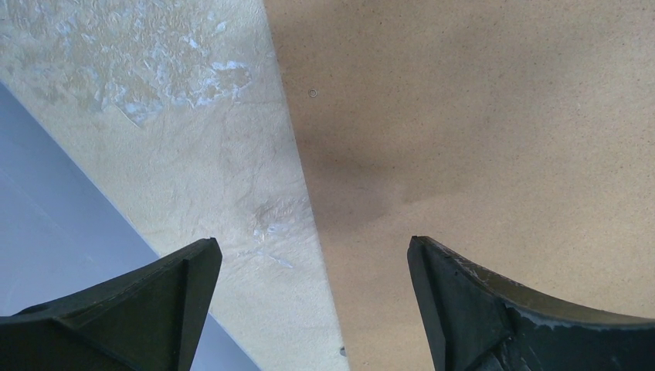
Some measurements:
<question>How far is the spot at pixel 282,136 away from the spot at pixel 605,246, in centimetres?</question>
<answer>17.7 centimetres</answer>
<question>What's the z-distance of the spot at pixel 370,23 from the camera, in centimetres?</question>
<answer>13.4 centimetres</answer>
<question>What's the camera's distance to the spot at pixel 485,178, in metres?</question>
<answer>0.161 metres</answer>
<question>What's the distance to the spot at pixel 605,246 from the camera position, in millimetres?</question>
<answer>172 millimetres</answer>
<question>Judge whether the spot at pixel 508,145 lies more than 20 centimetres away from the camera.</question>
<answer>No</answer>
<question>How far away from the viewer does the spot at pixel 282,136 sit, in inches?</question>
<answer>6.4 inches</answer>
